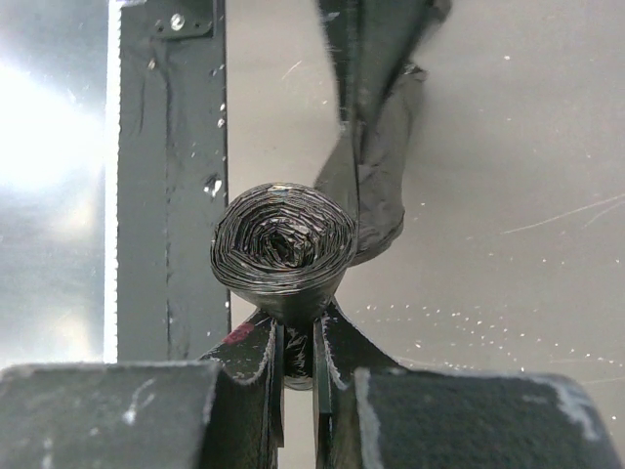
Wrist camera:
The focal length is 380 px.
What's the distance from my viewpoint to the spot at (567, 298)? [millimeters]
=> About 347 mm.
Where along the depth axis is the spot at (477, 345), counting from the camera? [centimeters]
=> About 35.0 cm.
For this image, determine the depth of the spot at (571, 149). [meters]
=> About 0.360 m.
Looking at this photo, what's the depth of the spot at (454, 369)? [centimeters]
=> About 35.0 cm.
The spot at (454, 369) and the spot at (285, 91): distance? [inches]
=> About 12.5 in.
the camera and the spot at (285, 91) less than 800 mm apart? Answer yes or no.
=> Yes.
